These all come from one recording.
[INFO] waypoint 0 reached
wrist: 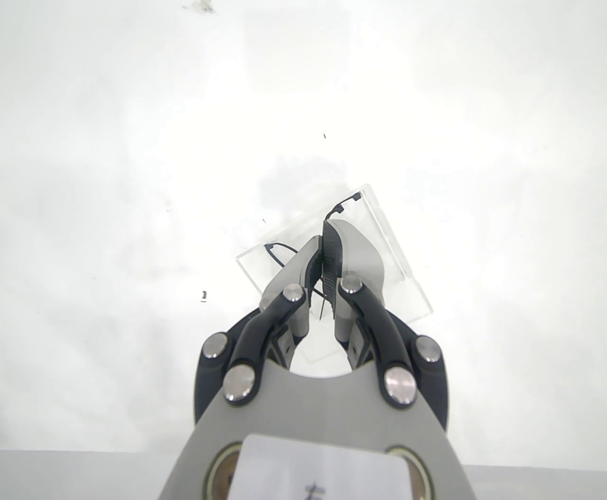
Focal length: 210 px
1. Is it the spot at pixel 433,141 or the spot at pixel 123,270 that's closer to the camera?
The spot at pixel 433,141 is closer.
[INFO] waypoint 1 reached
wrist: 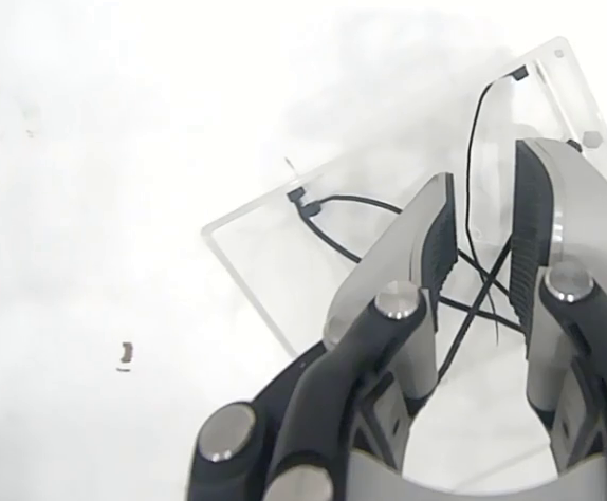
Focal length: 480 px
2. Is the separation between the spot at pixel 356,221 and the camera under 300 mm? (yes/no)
Yes.
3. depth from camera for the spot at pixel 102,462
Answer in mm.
The depth is 229 mm.
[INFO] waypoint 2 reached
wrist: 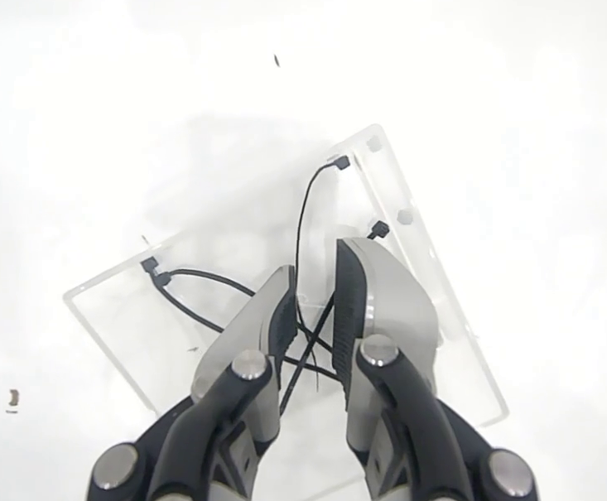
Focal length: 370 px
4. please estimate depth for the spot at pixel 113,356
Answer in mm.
151 mm or so.
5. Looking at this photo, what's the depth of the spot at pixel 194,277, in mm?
143 mm.
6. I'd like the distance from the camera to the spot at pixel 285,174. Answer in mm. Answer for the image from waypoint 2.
I'd say 133 mm.
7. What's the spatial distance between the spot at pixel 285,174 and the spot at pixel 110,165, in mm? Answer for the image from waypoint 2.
It comes to 61 mm.
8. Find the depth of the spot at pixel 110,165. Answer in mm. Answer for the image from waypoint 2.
Estimated at 132 mm.
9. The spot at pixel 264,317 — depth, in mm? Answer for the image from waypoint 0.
About 80 mm from the camera.
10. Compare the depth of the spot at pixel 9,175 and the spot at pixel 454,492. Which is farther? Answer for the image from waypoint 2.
That would be the spot at pixel 9,175.
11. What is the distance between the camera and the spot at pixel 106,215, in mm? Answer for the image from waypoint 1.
It's 185 mm away.
